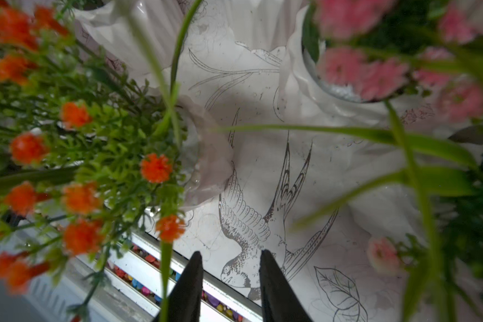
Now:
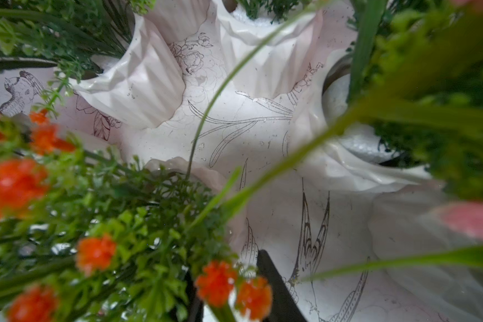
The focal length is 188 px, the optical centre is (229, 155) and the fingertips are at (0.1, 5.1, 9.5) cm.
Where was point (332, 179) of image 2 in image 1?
[307, 120]
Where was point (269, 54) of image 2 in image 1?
out of view
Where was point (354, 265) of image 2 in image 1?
[323, 209]
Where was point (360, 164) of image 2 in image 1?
[326, 97]
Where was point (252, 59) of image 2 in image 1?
[247, 0]
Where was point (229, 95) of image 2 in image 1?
[229, 45]
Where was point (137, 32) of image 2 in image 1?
out of view
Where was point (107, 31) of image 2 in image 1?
out of view
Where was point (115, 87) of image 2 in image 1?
[116, 21]
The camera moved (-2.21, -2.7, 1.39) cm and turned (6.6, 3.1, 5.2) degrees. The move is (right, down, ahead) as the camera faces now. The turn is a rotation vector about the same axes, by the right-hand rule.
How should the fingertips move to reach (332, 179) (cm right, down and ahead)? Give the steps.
Same point in image 1: (307, 120)
Lens distortion: small, but non-square pixels can throw off triangulation
Depth ≈ 12.6 cm
Right of the camera = (x - centre x) · depth / focal length = (332 - 229) · 12.6 / 188 = 6.9 cm
Down from the camera = (y - centre y) · depth / focal length = (179 - 155) · 12.6 / 188 = 1.6 cm
From the fingertips = (right, down, depth) - fingertips = (6.9, 1.6, 12.6) - (0.1, 5.1, 9.5) = (6.8, -3.5, 3.1) cm
Between the fingers? no
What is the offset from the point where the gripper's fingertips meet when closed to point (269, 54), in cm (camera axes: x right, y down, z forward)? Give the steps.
Same point in image 1: out of view, so can't triangulate
Depth ≈ 14.3 cm
Right of the camera ≈ 3.0 cm
Down from the camera ≈ -7.2 cm
From the fingertips = (right, down, depth) - fingertips = (3.0, -7.2, 14.3) - (0.1, 5.1, 9.5) = (2.9, -12.3, 4.8) cm
Between the fingers? no
